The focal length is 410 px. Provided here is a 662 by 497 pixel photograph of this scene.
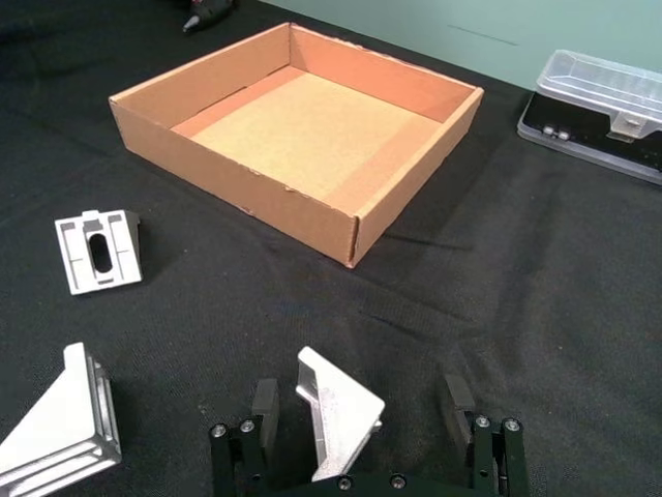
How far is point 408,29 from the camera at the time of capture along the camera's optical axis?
0.727 metres

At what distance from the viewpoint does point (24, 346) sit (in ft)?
0.638

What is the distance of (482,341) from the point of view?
21.8cm

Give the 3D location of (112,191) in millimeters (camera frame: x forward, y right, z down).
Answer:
(272, -147, -39)

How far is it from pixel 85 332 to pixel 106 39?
0.366 metres

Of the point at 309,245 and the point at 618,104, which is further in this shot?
the point at 618,104

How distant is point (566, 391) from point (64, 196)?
1.041ft

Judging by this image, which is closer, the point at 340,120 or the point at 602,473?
the point at 602,473

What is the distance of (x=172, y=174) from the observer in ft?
0.944

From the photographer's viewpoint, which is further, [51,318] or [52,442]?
[51,318]

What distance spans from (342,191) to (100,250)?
155 millimetres

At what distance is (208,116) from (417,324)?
0.244 meters

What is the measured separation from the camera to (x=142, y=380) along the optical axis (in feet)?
0.618

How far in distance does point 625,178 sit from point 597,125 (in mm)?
51

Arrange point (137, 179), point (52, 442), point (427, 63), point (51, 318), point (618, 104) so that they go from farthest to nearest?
point (427, 63) > point (618, 104) > point (137, 179) > point (51, 318) > point (52, 442)

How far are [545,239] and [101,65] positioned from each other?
0.419 meters

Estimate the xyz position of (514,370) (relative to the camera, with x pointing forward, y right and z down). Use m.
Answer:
(0.208, 0.095, 0.062)

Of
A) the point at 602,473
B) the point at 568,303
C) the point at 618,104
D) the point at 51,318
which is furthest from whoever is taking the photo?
the point at 618,104

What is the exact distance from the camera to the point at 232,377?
0.633ft

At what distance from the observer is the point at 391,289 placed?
0.236m

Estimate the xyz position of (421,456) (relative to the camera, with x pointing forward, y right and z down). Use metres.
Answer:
(0.176, 0.040, 0.090)

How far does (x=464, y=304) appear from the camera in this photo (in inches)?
9.18

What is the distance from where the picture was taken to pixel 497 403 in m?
0.195
